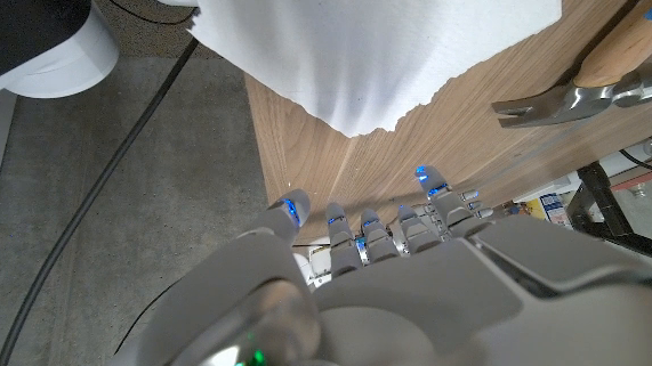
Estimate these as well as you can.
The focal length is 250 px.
> Depth check: which is nearer the camera, the point at (598,152) or the point at (149,301)? Reply in plain English.
The point at (598,152) is the nearer one.
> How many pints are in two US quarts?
Four pints
> Please report the distance between the lens and the towel at (384,46). Report lengths in centimetres. Reply in plain English.
Roughly 19.2 centimetres.
> How much distance separates the camera from the point at (79,310)? Report lengths in centimetres. Reply in plain English.
It's roughly 81.1 centimetres from the lens.
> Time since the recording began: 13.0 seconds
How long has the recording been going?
13.0 seconds
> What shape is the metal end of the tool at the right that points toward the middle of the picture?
A forked, two-pronged claw
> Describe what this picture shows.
A grey robot hand with blue marks on its fingers reaches over a wood-grain table holding a torn-edged white cloth or paper and a hammer, with a grey floor beside it.
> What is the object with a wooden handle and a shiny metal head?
It is a claw hammer.
